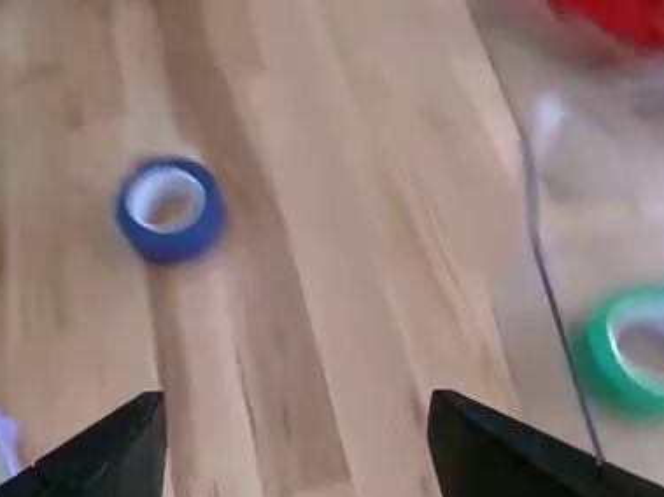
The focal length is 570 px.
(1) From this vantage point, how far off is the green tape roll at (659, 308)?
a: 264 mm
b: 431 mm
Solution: a
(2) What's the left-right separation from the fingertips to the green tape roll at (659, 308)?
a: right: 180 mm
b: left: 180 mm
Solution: a
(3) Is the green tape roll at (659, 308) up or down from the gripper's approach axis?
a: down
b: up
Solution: a
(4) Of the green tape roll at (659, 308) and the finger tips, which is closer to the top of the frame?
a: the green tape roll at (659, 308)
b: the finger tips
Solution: a
